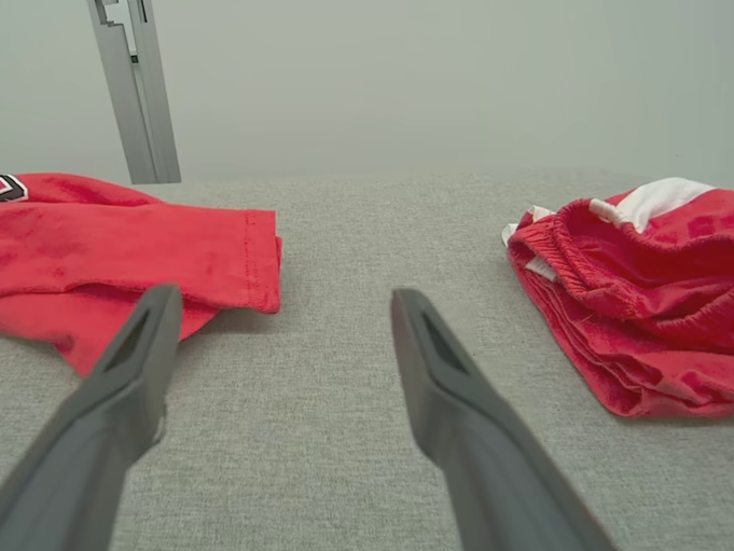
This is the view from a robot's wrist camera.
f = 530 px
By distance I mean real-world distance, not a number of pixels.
The straight-line distance between pixel [723, 465] and pixel [535, 335] is 9.0 centimeters.
The Euclidean distance from pixel [622, 291] to pixel [575, 132] measures 61.6 centimeters.
Pixel [622, 291] lies at roughly 26.5 centimeters from the camera.
In this image, the depth of pixel [418, 5] is roughly 68.4 centimeters.
Along the camera's viewing axis, pixel [15, 525] is 5.5 centimeters out.
